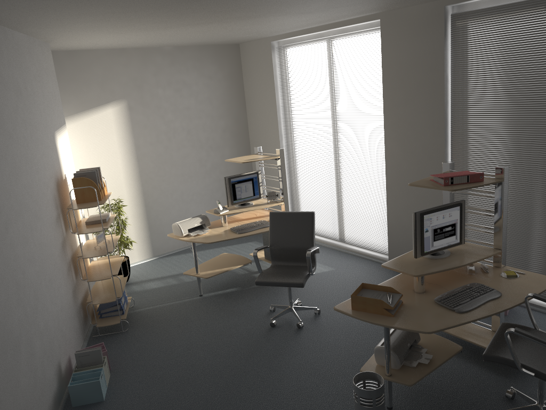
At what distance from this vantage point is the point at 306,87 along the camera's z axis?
21.5 feet

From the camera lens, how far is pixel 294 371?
399 centimetres

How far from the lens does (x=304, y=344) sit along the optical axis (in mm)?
4391

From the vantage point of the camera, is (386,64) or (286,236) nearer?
(286,236)

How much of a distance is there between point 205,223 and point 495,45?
359cm

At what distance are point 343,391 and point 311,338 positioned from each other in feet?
2.74

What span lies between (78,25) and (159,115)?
2736 mm

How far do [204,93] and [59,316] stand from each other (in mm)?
4135

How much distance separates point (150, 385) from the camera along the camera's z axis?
3998 millimetres

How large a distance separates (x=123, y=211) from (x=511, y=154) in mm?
4549

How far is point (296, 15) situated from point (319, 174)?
99.9 inches

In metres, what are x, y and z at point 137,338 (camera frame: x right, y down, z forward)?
(-1.37, 1.35, 4.78)

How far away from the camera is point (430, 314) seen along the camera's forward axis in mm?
3243

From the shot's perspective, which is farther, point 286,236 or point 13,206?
point 286,236

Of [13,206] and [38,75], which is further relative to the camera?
[38,75]

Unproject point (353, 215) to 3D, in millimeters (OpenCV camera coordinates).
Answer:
(1086, 141, 6399)

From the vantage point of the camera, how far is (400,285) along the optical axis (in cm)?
373

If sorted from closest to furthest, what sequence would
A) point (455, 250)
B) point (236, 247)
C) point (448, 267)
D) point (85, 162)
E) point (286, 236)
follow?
point (448, 267) → point (455, 250) → point (286, 236) → point (85, 162) → point (236, 247)

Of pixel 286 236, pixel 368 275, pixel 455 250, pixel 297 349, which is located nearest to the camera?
pixel 455 250

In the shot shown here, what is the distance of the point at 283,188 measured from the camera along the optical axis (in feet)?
19.5

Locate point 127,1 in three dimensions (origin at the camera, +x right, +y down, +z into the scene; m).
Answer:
(-0.99, -1.38, 3.21)

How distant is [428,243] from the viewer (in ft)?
12.2

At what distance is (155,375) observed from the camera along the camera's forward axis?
4.13m
